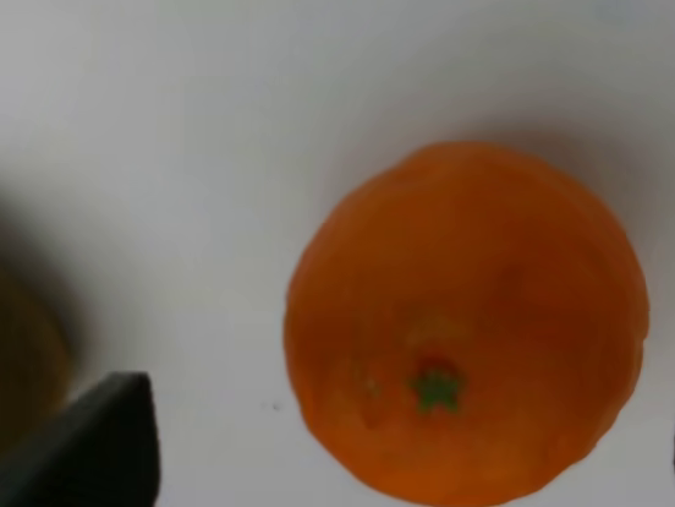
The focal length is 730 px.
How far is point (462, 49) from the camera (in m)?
0.17
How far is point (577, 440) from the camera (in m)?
0.13
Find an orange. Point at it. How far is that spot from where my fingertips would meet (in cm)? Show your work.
Where the fingertips would meet: at (417, 407), depth ≈ 12.0 cm
Orange: at (467, 317), depth ≈ 13.0 cm
Ahead = object depth - fingertip depth = 13.0 - 12.0 = 1.0 cm
Right of the fingertips ≈ 0.9 cm
Down from the fingertips ≈ -1.3 cm
Straight-line distance = √(ahead² + right² + down²) = √(1.0² + 0.9² + (-1.3)²) = 1.9 cm
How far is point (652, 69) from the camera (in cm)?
16.4
